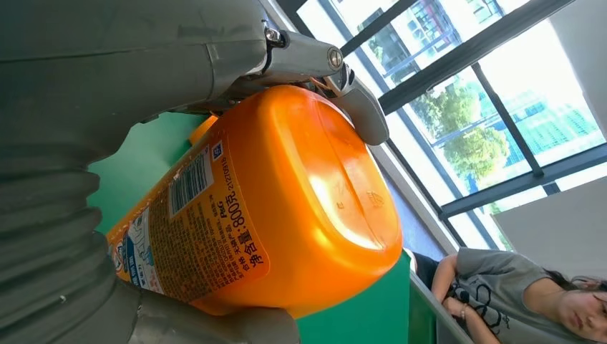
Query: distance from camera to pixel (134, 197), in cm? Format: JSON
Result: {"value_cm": 34.7}
